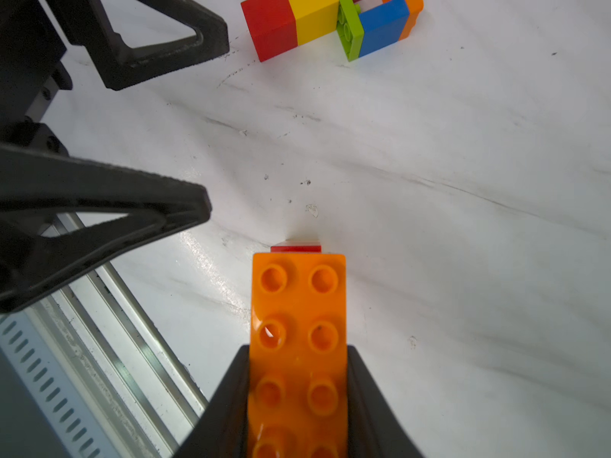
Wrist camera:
> Are my finger tips less than 3.3cm off from the lego @ (298, 396)?
Yes.
